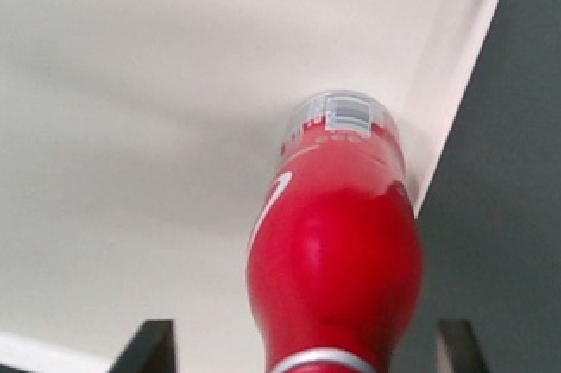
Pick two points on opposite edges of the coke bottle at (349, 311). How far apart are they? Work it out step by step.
Real span ≈ 3.9 cm
Opposite edges: (252, 311), (413, 311)
Span in pixels = 413 − 252 = 161 px
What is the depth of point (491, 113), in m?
0.294
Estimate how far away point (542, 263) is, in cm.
31.6
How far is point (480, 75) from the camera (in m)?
0.289
